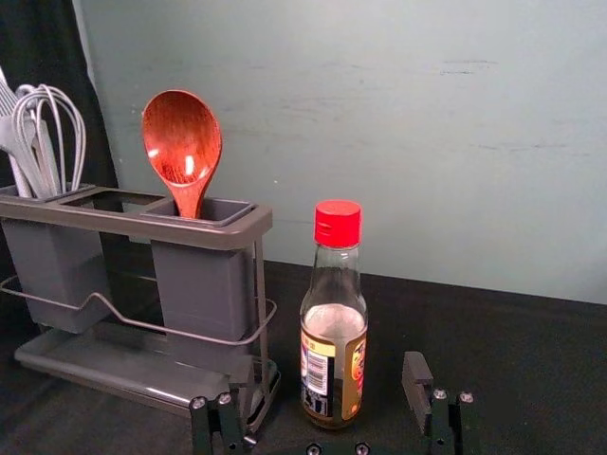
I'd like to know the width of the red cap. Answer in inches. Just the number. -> 1.1
